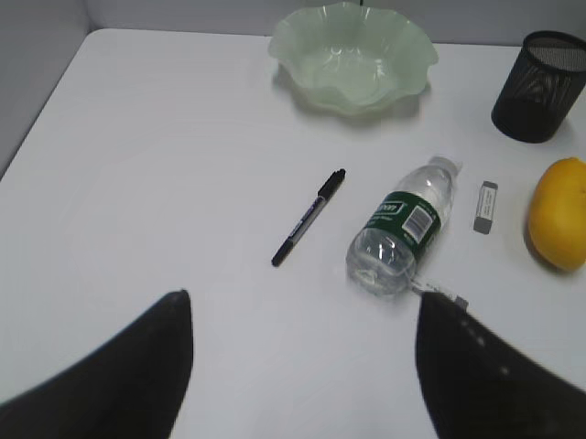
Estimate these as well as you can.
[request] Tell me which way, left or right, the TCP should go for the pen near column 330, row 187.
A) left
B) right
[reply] B)
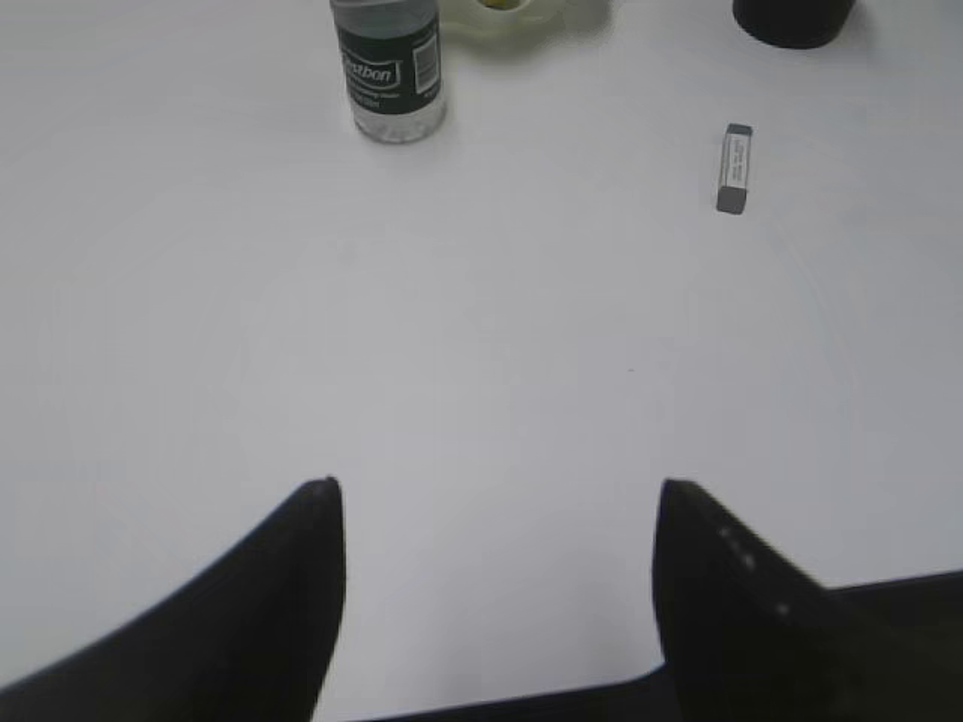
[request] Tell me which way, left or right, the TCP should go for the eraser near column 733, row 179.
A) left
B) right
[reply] B)
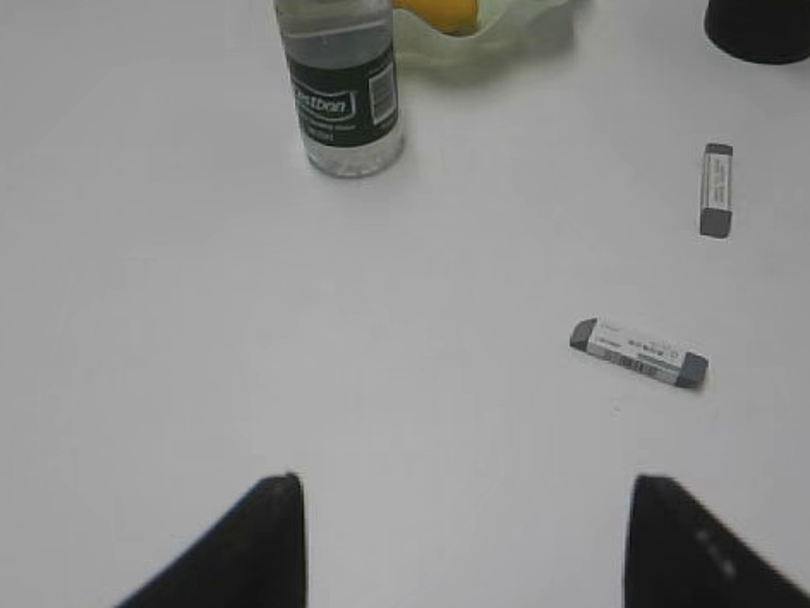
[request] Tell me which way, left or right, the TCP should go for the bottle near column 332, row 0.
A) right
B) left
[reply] B)
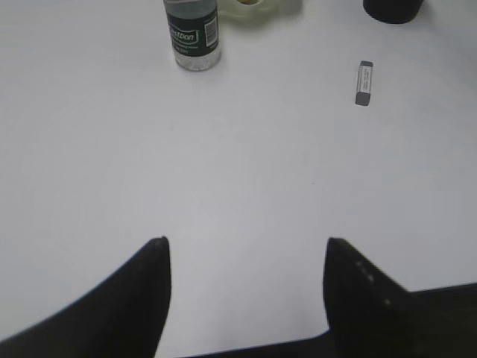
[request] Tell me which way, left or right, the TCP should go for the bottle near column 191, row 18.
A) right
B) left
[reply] B)
